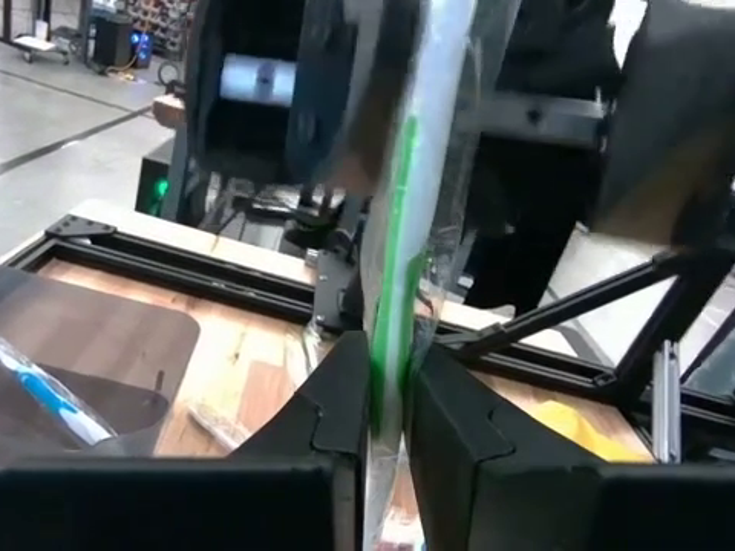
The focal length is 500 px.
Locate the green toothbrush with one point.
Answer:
[391,262]

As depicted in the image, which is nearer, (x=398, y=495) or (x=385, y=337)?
(x=385, y=337)

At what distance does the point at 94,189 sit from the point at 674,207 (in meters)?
3.24

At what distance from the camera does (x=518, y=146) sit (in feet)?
0.50

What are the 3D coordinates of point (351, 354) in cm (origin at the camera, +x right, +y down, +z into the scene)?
(-0.3, 1.5, 9.5)

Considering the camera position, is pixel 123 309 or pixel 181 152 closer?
pixel 123 309

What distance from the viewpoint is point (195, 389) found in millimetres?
440

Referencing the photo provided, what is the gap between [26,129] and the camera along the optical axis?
3.31m

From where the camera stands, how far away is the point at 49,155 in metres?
3.06

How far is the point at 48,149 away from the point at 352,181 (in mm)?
3732

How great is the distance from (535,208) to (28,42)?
6354 mm

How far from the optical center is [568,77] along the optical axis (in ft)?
0.50

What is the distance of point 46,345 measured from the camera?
400 millimetres

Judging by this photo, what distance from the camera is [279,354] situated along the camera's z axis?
0.53 meters

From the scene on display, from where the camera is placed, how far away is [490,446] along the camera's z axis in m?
0.06

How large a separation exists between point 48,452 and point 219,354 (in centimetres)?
21.8

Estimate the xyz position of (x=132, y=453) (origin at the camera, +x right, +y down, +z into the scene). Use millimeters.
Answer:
(-145, 110, 296)

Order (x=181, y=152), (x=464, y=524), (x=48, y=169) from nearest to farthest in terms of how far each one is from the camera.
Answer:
1. (x=464, y=524)
2. (x=181, y=152)
3. (x=48, y=169)
